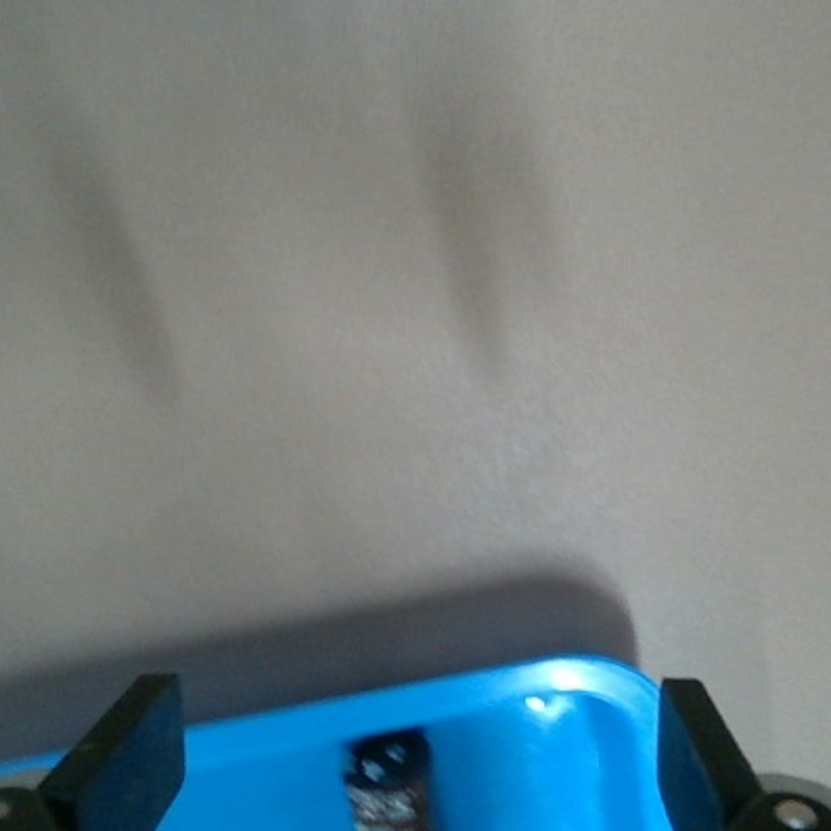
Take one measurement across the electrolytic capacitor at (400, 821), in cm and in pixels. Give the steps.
True size ≈ 2.4 cm
Opposite edges: (357, 827), (432, 818)
Size in the image = √((432 − 357)² + (827 − 818)²) = 76 px
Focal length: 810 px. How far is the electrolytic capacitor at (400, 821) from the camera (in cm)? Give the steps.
Depth = focal length × true size ÷ size in the image = 810 × 2.4 ÷ 76 = 25.6 cm
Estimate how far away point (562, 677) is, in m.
0.241
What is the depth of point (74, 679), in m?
0.260
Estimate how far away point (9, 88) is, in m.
0.203
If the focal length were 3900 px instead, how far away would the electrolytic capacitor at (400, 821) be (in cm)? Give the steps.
Depth = focal length × true size ÷ size in the image = 3900 × 2.4 ÷ 76 = 123.2 cm
